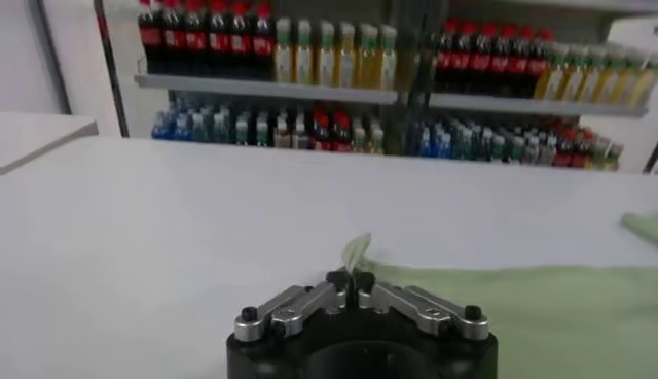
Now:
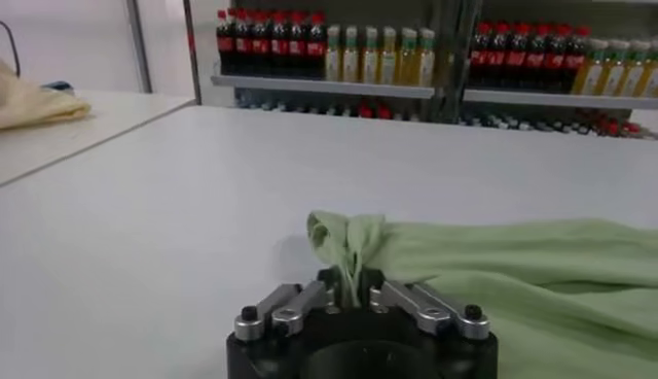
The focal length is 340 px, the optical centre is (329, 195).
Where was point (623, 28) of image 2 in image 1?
[579, 34]
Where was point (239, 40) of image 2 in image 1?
[168, 33]
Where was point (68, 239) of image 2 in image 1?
out of view
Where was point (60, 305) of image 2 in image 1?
out of view
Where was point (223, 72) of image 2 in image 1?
[151, 71]
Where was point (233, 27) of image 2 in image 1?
[161, 16]
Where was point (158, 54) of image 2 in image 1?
[69, 43]
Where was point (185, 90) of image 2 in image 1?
[107, 87]
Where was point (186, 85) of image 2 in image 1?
[108, 82]
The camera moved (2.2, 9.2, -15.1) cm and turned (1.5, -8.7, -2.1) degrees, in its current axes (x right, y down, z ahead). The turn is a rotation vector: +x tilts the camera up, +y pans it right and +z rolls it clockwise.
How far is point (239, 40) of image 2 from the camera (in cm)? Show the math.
Same point in image 1: (168, 33)
Lens distortion: small
Corrected for the turn = (168, 33) rotated by (-1.5, 8.7, 2.1) degrees = (234, 48)
Parallax in y = 48 - 40 = 8 px, too small to triangulate
Estimated depth ≈ 129.4 cm
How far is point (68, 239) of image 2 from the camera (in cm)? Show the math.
Same point in image 1: out of view, so can't triangulate
Estimated depth ≈ 26.6 cm
